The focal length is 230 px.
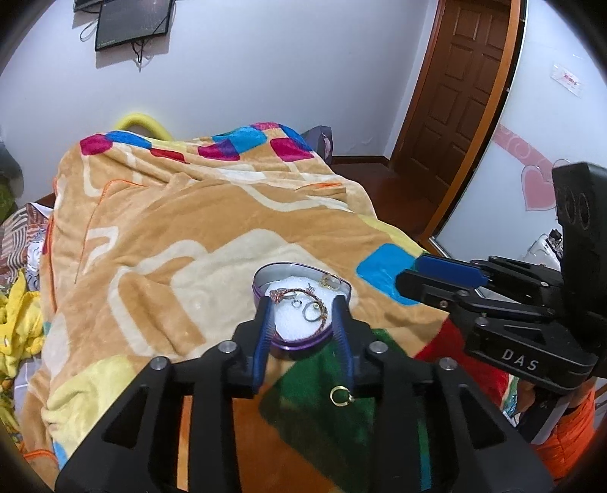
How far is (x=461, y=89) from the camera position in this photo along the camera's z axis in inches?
45.94

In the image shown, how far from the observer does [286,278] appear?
25.8 cm

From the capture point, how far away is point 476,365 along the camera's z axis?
0.194 m

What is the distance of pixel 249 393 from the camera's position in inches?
2.67

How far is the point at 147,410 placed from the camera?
0.043m

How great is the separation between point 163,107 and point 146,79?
0.212 meters

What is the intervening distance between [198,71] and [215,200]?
3.692 feet

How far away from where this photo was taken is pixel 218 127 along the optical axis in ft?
3.953

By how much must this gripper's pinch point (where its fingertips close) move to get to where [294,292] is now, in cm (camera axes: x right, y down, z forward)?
(-0.9, 1.5, 10.9)

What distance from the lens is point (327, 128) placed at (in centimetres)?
133.4

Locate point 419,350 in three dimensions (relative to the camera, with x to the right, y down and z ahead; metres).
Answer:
(0.125, 0.116, 0.212)

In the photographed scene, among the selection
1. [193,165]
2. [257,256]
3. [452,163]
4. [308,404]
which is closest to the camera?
[308,404]

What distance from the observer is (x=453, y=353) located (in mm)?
206

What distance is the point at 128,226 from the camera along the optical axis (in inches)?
10.67

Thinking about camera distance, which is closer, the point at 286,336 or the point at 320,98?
the point at 286,336

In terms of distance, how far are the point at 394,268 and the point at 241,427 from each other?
26.9 cm

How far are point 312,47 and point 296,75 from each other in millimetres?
222

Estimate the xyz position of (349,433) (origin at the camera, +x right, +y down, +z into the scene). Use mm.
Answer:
(39, 161, 148)

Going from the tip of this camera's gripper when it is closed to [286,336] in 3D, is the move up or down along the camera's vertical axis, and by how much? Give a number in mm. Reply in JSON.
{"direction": "down", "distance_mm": 44}

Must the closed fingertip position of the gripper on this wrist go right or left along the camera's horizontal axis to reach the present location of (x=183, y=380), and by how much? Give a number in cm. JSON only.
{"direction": "left", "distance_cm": 4.2}

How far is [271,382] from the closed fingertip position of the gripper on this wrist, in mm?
104

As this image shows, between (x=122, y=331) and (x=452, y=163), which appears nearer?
(x=122, y=331)

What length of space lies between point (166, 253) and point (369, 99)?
188.4 cm

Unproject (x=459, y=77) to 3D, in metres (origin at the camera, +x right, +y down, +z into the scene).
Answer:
(1.193, -1.284, 1.132)

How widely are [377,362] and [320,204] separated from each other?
35.4cm

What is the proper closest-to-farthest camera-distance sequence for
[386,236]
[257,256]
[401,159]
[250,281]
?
[250,281], [257,256], [386,236], [401,159]
